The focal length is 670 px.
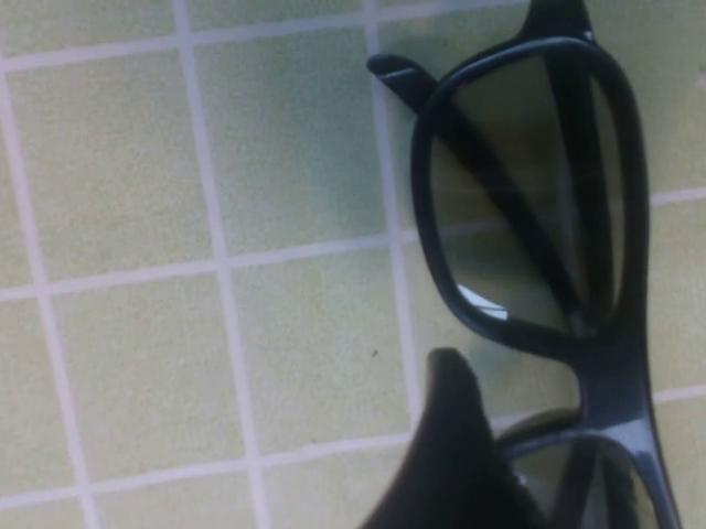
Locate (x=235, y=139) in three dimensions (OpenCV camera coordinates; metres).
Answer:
(-0.026, -0.032, 0.152)

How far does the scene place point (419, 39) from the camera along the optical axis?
0.152 meters

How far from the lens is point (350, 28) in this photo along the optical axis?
151 millimetres

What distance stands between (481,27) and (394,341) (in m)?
0.075

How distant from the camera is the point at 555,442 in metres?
0.165

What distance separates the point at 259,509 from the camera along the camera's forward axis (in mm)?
165

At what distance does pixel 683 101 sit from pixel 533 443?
0.293 feet

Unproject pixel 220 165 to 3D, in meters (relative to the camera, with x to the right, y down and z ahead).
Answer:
(-0.030, -0.026, 0.152)

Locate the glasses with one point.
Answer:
(612, 375)

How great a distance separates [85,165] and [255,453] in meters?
0.077

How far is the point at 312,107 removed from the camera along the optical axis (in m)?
0.152

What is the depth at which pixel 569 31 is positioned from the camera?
0.152 metres

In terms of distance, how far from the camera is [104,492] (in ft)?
0.528

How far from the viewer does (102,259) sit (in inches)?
6.02

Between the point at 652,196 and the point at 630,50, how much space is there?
0.035 meters
